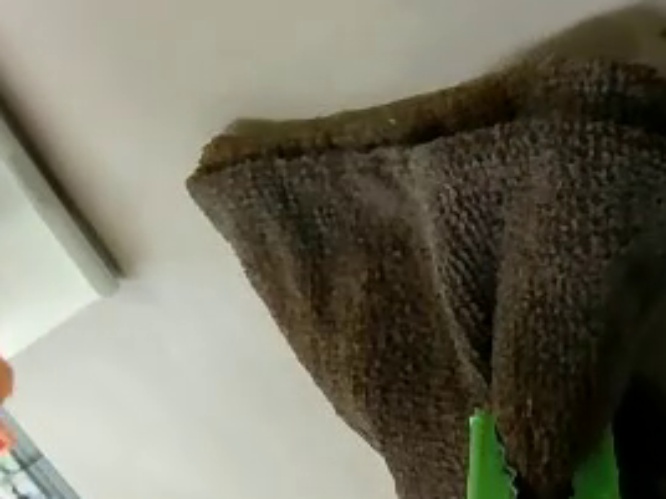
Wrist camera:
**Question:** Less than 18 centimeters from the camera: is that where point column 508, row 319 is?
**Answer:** Yes.

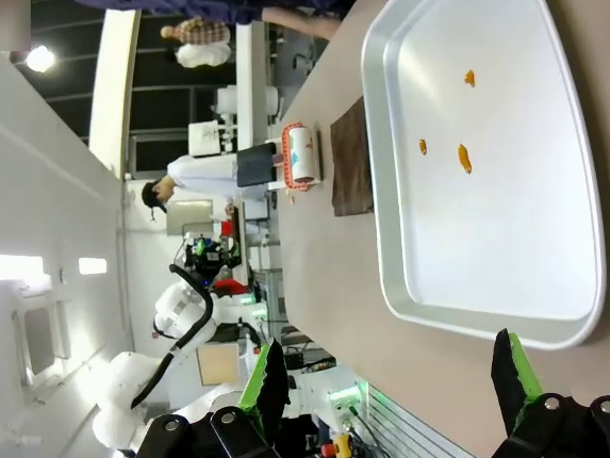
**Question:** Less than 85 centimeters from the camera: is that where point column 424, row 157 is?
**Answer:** Yes.

